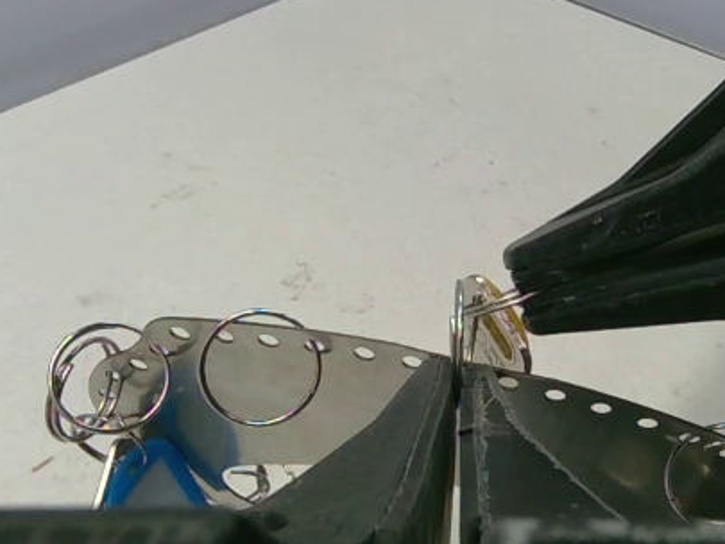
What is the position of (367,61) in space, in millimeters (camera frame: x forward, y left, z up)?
(778, -8, 208)

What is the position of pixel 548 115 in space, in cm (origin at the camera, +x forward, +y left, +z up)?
(69.6, -17.1, 14.4)

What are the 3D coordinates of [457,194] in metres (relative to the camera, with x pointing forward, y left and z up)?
(0.619, -0.077, 0.062)

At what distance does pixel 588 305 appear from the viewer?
5.20 inches

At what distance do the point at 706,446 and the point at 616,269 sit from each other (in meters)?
0.045

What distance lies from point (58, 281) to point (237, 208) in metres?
0.135

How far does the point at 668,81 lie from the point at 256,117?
1.307 ft

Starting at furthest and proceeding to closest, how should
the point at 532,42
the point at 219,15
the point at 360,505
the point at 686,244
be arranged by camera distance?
the point at 219,15
the point at 532,42
the point at 686,244
the point at 360,505

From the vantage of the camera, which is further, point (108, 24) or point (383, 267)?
point (108, 24)

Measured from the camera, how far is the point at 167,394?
164 mm

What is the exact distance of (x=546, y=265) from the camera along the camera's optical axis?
0.451 ft

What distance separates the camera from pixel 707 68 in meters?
0.753

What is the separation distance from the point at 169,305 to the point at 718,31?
2.179 ft

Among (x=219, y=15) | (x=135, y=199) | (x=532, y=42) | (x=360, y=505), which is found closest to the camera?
(x=360, y=505)

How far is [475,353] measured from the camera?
147mm

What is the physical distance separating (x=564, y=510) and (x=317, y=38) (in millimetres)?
790

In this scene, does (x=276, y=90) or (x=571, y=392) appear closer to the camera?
(x=571, y=392)

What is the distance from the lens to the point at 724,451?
14.4 cm

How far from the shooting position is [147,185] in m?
0.643

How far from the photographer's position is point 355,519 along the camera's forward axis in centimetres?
7.6

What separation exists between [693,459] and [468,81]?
0.641m

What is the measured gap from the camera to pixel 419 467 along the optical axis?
0.092 meters

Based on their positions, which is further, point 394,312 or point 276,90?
point 276,90
